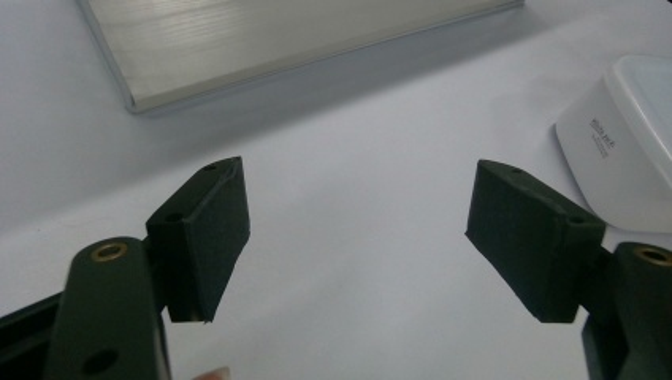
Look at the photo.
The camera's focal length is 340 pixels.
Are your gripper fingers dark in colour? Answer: Yes, my gripper fingers are dark, almost black.
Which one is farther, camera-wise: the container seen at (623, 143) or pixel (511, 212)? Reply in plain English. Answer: That would be the container seen at (623, 143).
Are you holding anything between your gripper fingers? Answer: No, there is nothing held between my gripper fingers.
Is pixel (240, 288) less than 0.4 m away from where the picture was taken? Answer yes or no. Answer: yes
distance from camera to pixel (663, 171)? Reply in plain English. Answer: Maybe 0.187 m.
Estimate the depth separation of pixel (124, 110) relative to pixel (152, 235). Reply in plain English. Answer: That's about 0.136 m.
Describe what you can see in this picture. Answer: My two dark gripper fingers are open above a white surface, with part of a flat, pale wood-like object at the top and a white container with rounded corners at the right.
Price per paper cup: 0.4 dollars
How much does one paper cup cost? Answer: One paper cup costs 0.4 dollars.
